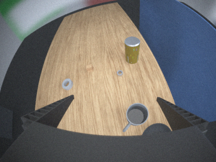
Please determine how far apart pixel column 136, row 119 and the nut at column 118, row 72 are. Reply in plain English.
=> About 22 centimetres apart.
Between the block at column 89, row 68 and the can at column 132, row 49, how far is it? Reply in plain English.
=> My estimate is 21 centimetres.
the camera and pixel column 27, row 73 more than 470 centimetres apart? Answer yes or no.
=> No.
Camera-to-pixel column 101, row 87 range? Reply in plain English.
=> Around 43 centimetres.
